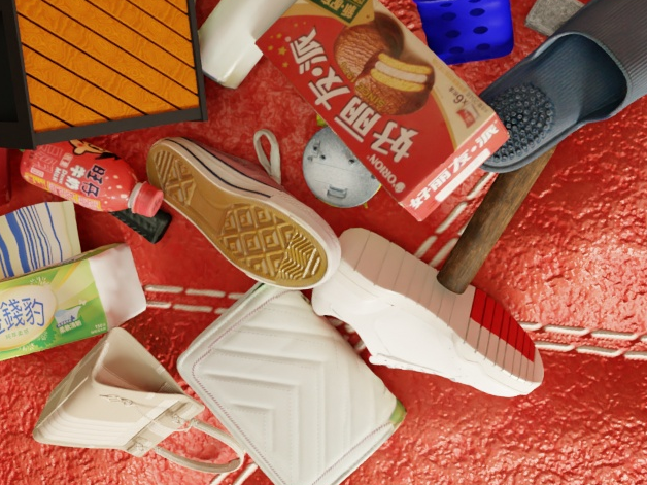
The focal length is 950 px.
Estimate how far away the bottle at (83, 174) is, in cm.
94.4
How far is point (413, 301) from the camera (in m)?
0.884
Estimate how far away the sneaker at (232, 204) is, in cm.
93.4
